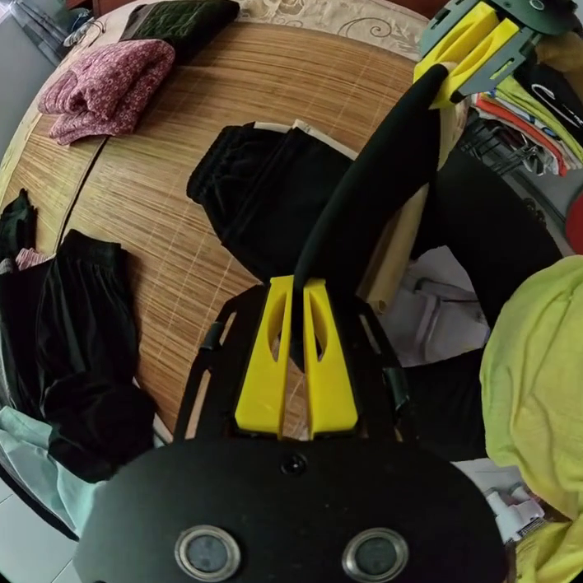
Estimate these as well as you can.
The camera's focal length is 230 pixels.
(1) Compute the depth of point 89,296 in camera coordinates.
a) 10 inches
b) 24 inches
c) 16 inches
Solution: c)
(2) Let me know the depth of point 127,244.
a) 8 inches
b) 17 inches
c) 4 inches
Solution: b)
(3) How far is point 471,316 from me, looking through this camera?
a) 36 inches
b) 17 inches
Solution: a)
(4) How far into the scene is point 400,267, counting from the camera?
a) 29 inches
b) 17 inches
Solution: b)
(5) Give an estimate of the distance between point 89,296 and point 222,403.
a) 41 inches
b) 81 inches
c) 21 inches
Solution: c)
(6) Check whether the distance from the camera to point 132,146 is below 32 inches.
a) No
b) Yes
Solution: b)
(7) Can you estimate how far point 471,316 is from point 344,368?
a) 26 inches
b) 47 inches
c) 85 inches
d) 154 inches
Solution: b)
